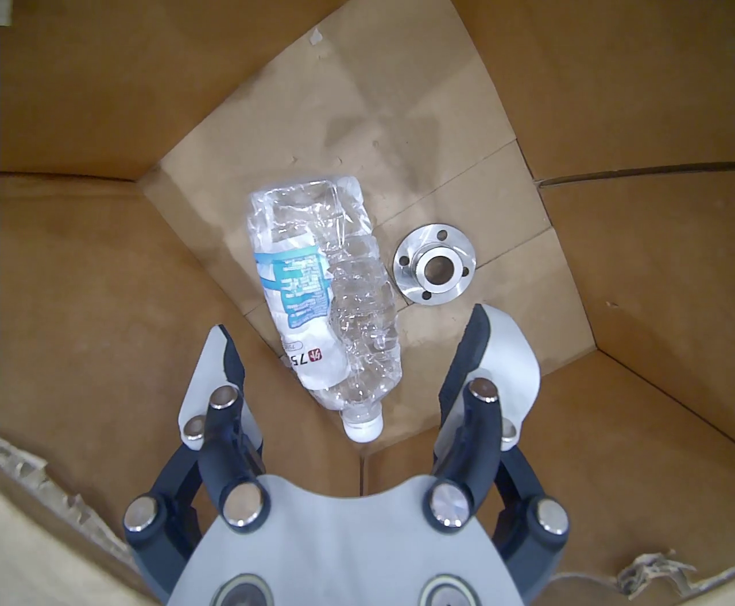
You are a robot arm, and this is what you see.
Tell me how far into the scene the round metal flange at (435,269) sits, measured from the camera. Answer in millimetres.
193 mm.
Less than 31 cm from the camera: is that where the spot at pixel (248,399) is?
Yes.
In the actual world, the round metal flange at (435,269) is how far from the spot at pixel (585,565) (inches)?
6.8 in.
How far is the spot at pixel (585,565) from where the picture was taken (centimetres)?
12.2 cm.
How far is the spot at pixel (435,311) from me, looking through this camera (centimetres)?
21.4 cm.
